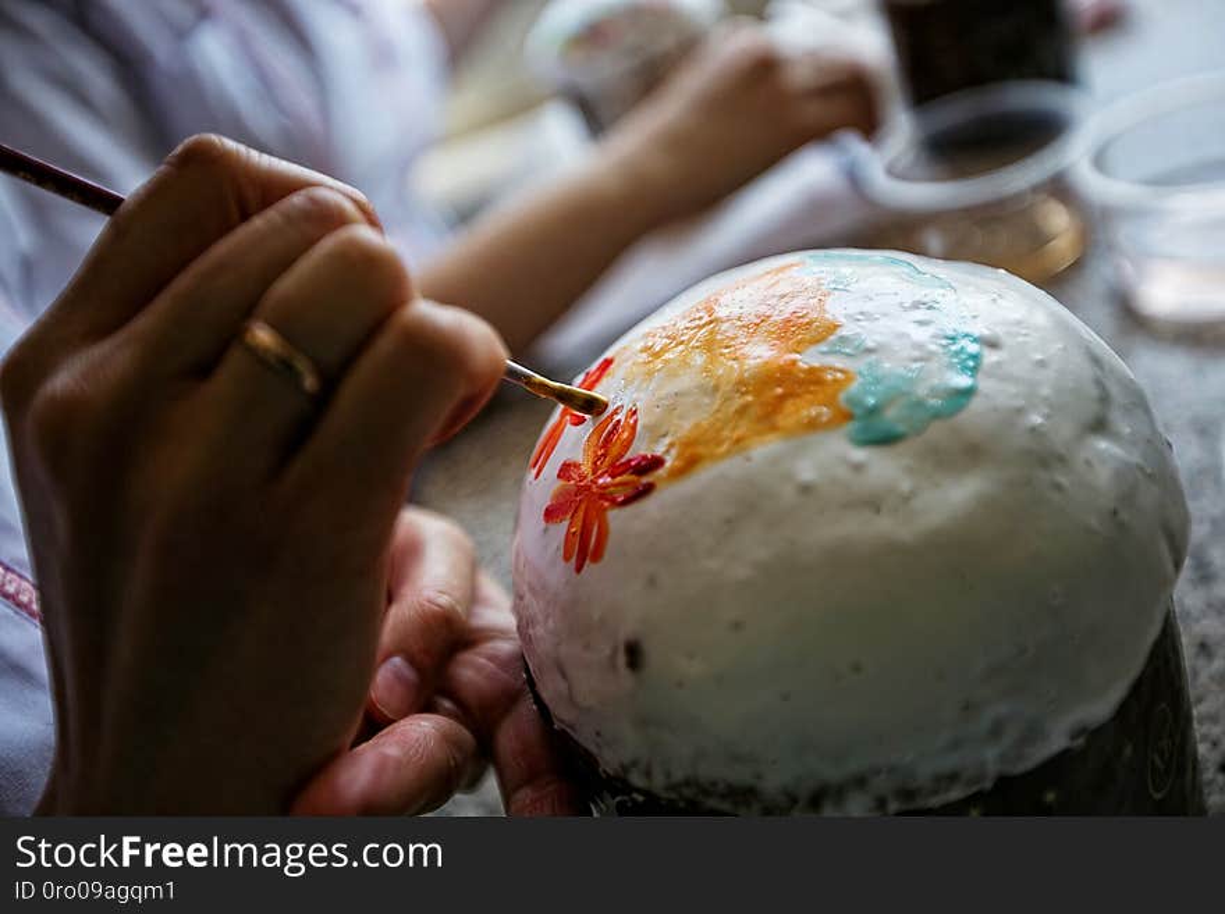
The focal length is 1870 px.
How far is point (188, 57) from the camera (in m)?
0.605
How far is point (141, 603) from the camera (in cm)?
29.8
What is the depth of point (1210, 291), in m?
0.539
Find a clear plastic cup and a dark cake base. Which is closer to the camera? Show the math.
Clear plastic cup: at (982, 178), depth ≈ 60.9 cm
Dark cake base: at (1054, 786), depth ≈ 32.0 cm
Compare the depths: 32.0 < 60.9
Closer: dark cake base
